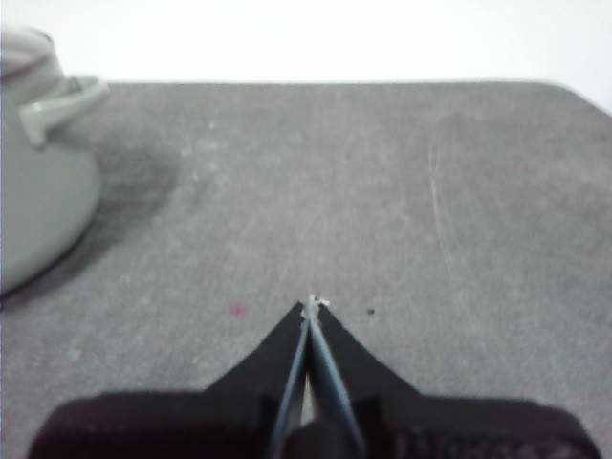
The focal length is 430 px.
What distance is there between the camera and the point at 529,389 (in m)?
0.245

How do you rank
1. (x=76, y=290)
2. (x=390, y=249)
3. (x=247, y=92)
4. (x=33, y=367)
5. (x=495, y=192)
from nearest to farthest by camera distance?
(x=33, y=367) → (x=76, y=290) → (x=390, y=249) → (x=495, y=192) → (x=247, y=92)

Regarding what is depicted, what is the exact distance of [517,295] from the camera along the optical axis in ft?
1.002

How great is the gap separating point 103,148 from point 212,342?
0.329 metres

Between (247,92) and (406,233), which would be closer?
(406,233)

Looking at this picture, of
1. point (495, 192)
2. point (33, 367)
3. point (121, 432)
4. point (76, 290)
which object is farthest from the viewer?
point (495, 192)

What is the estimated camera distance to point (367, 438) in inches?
2.53

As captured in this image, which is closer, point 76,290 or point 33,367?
point 33,367

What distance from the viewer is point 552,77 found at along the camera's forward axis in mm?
701

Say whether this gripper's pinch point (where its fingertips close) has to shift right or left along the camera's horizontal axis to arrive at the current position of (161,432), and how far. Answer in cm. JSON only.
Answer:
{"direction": "left", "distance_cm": 1.9}

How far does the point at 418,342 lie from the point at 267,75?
21.60 inches

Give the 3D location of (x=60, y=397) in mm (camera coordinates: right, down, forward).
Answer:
(-140, 94, 240)

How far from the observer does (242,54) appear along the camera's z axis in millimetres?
676

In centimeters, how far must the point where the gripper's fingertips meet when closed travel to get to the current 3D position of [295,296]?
18.3

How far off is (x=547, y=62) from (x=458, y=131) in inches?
10.94

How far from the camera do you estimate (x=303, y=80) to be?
70.2 cm

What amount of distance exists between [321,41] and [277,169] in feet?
1.027

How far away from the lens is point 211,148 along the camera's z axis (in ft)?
1.636

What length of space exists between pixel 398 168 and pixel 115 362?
0.324 m

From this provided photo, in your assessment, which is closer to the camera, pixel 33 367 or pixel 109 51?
pixel 33 367

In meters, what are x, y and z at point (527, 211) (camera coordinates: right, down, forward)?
(0.194, -0.015, 0.393)

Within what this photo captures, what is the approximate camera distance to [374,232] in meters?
0.366

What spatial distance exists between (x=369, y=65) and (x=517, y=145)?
0.940 ft

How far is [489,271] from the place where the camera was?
0.327 meters

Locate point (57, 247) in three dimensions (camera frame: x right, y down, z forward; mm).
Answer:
(-180, 13, 306)

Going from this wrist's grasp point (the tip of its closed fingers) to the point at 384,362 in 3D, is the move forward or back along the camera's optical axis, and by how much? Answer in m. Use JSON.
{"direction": "forward", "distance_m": 0.136}

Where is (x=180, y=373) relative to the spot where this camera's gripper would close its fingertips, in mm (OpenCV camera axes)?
(-79, 56, 131)
